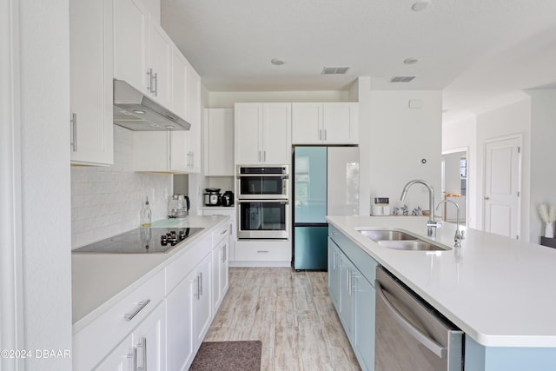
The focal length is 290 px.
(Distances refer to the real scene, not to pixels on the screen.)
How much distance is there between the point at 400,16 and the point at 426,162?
8.72 ft

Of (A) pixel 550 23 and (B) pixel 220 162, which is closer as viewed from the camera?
(A) pixel 550 23

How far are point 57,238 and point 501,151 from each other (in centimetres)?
658

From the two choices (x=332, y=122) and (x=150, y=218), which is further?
(x=332, y=122)

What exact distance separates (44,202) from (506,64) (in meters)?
4.69

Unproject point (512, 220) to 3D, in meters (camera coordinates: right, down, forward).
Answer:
(4.07, 0.60, 5.02)

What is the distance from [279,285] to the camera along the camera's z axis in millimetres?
3432

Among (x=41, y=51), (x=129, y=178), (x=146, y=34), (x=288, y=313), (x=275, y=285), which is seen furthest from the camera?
(x=275, y=285)

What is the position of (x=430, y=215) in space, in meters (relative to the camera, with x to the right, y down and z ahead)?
(1.07, 0.21, 2.03)

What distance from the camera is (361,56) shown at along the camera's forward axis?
3.30 metres

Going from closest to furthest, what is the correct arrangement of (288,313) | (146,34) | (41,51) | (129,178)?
(41,51) < (146,34) < (129,178) < (288,313)

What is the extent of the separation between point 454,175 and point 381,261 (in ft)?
24.1

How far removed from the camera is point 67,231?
0.70 metres

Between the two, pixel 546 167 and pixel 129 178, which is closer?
pixel 129 178

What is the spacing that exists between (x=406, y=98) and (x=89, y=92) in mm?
4413

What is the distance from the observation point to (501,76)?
3.93 metres

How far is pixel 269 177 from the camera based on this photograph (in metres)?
3.99

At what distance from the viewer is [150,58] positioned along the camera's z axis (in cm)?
180

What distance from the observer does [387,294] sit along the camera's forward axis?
1.29 meters

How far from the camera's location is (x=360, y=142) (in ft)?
13.3

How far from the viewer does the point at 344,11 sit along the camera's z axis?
239 cm

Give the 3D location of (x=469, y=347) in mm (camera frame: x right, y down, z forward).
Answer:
(536, 452, 807)

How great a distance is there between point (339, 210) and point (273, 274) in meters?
1.22
